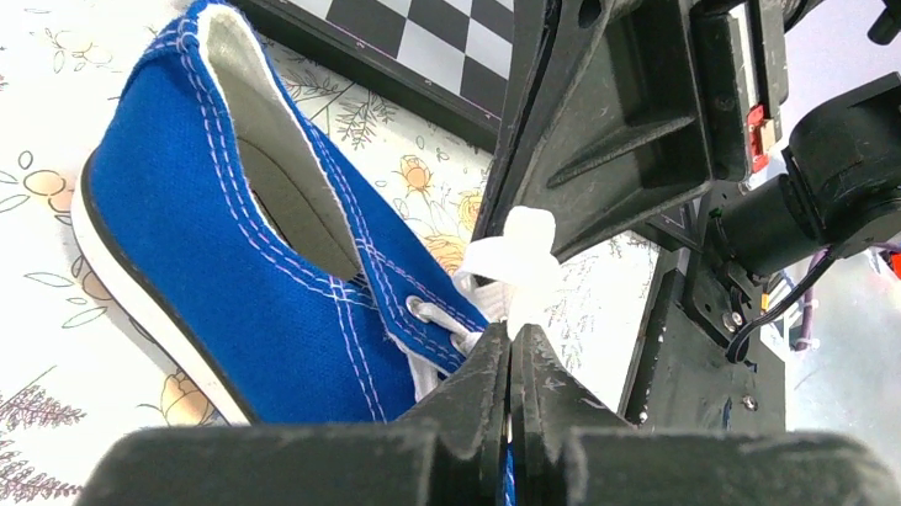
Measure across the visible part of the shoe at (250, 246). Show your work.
Actual size ~ 7.5 cm
Edges: (146, 329), (352, 165)
Size in the image = sqrt((352 - 146)**2 + (329 - 165)**2) = 263 px
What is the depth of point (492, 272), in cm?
13.2
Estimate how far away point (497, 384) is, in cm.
9.7
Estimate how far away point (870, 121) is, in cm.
31.3
